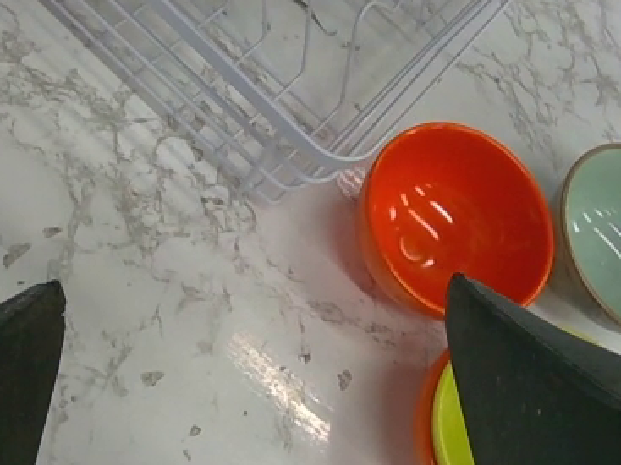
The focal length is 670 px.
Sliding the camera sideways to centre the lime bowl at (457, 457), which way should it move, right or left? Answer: Right
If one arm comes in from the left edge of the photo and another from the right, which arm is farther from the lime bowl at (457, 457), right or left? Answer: Left
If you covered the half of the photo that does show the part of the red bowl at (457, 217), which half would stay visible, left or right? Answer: Left
